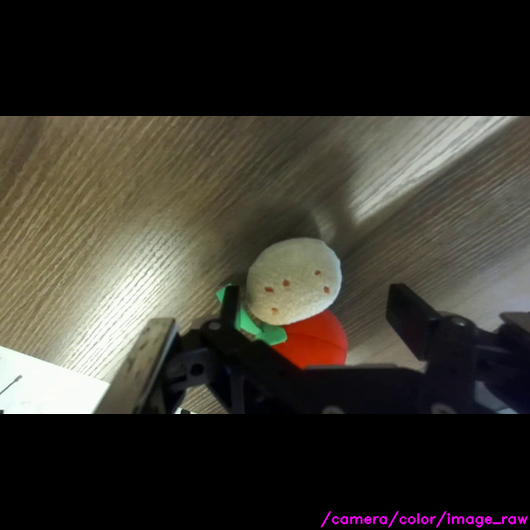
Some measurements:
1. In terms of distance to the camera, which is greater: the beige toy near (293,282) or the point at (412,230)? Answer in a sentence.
I'd go with the point at (412,230).
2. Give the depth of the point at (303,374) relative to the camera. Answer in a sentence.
It's 86 millimetres away.
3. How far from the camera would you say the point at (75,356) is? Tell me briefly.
About 201 millimetres.
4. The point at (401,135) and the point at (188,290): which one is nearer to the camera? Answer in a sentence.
The point at (401,135) is nearer the lens.
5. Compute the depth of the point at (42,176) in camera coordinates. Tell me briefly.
Estimated at 129 millimetres.
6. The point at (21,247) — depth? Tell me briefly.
Roughly 148 millimetres from the viewpoint.
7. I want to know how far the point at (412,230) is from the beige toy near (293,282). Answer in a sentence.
They're about 77 millimetres apart.
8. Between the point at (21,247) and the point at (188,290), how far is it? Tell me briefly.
~83 millimetres
